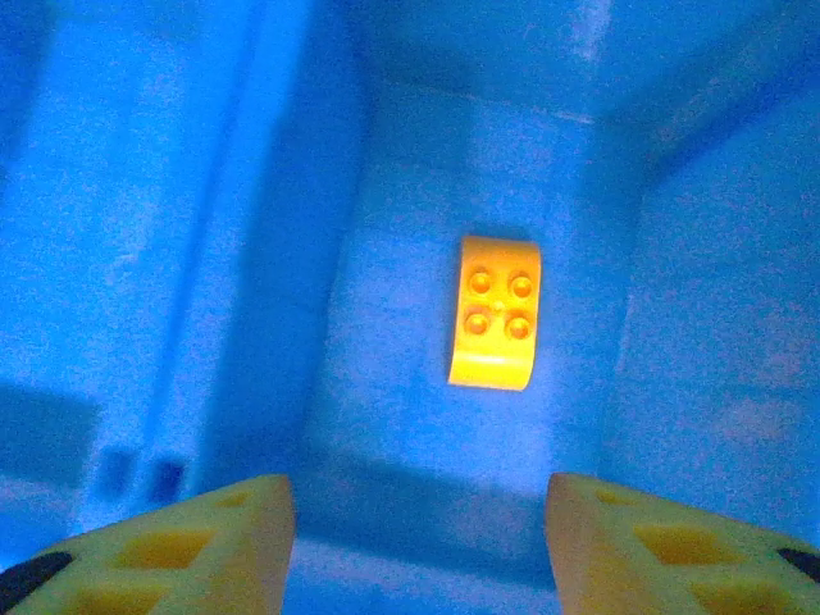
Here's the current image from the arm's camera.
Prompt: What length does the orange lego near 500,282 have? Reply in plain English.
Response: At its longest, the orange lego near 500,282 measures roughly 60 mm.

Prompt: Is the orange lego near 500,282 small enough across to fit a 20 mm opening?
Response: no

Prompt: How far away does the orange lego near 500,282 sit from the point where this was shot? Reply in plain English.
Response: The distance between the lens and the orange lego near 500,282 is 196 mm.

